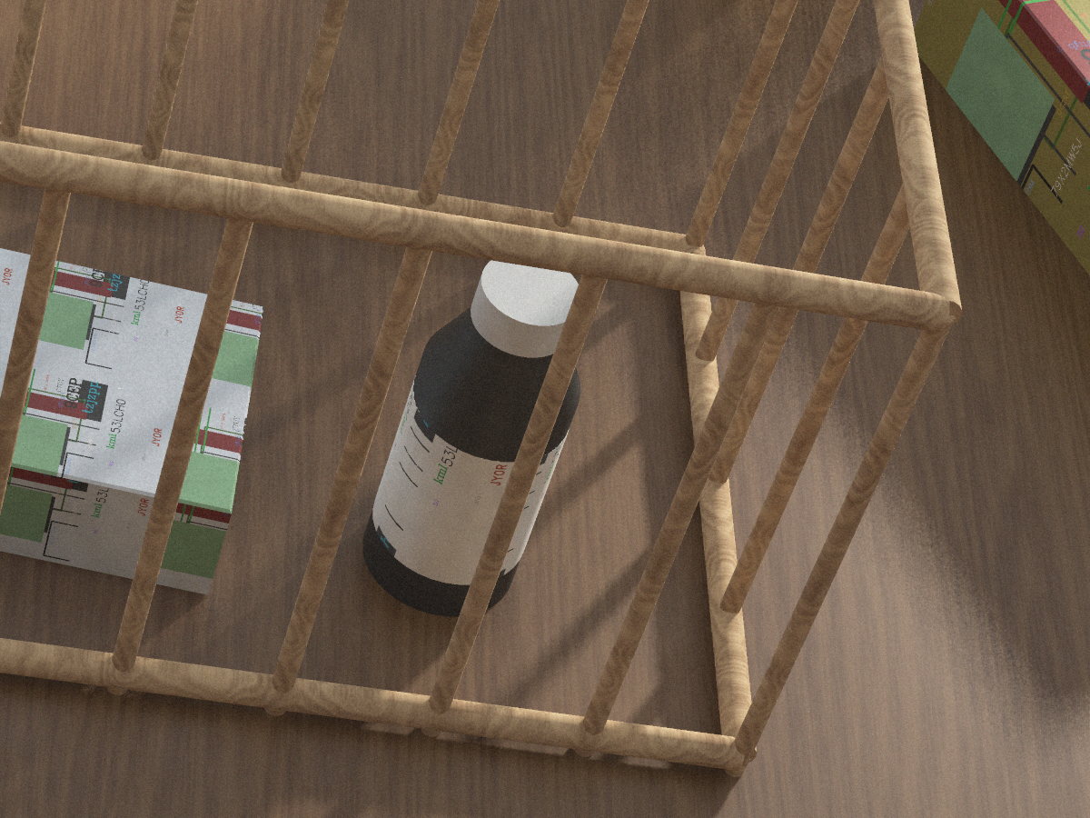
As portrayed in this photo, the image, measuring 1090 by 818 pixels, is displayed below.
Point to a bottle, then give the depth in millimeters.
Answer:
(470,440), 1054 millimeters

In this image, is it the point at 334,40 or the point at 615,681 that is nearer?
the point at 615,681

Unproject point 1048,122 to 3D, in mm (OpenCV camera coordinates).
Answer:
(181, -103, 1303)

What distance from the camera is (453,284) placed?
121.1 cm

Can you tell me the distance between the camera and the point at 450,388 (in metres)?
1.05

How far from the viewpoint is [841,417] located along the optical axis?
47.78 inches

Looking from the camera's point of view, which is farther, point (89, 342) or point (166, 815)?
point (89, 342)

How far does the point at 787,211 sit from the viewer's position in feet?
4.20

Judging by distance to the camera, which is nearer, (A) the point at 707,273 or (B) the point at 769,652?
(A) the point at 707,273

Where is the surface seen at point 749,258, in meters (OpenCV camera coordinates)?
(0.066, -0.048, 1.167)

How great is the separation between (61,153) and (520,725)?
25.2cm

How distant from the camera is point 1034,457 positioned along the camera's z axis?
1.22m

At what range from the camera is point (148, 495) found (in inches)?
41.66

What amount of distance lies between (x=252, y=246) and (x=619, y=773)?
234 mm

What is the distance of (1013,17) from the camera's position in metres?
1.31

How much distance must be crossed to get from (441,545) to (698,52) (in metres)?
0.31

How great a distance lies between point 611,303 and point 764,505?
15.5cm

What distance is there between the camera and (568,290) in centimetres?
104.6
